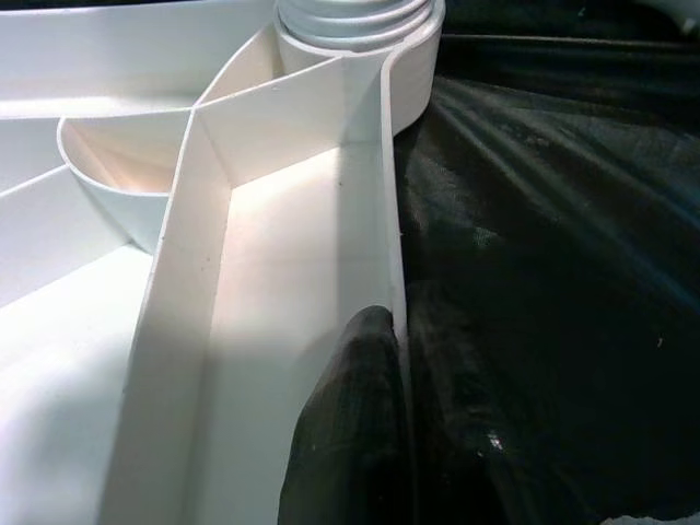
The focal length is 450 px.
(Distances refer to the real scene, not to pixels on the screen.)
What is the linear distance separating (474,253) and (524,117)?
2.69 inches

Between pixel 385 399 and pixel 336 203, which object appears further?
pixel 336 203

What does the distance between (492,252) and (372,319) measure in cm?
7.3

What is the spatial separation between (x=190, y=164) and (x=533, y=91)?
0.142m

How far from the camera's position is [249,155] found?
0.551 feet

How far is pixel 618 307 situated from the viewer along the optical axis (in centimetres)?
12.6

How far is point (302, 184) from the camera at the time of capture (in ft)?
0.547

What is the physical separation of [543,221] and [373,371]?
0.101 metres

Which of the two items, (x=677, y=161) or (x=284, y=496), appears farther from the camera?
(x=677, y=161)

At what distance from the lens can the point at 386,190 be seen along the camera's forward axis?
11.0cm

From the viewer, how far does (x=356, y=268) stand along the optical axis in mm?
135

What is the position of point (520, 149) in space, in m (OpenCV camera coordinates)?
(0.059, -0.042, 0.164)

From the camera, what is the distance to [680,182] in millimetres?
152

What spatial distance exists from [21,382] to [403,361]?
12.6cm

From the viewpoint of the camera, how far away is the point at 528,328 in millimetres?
123

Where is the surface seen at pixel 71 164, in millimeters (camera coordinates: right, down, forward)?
(-99, -34, 151)

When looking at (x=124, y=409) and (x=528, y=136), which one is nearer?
(x=124, y=409)

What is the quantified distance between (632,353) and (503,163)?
7.6cm

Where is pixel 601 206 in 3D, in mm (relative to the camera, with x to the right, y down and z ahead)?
(80, -19, 147)

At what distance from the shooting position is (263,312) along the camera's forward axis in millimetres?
137

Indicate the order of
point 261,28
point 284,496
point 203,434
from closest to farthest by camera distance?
1. point 284,496
2. point 203,434
3. point 261,28

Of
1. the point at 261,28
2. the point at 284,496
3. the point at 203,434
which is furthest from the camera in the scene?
the point at 261,28

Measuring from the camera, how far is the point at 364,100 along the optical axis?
15.3cm
